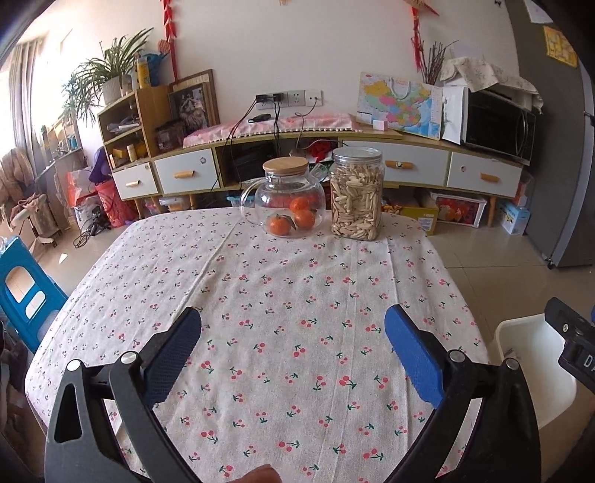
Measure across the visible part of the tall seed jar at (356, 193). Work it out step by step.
Physical size ≈ 8.4 cm
Opposite edges: (330, 191), (381, 195)
Apparent size = sqrt((381 - 330)^2 + (195 - 191)^2) = 51 px
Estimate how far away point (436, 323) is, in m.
0.243
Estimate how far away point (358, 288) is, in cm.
30.8
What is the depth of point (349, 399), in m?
0.187
